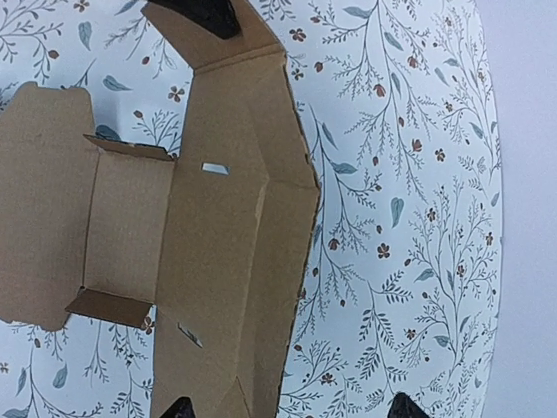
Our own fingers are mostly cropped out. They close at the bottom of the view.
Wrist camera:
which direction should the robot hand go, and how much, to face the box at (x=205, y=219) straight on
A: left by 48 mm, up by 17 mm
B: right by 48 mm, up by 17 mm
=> A
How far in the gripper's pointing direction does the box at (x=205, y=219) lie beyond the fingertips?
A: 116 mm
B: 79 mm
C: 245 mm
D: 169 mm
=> A
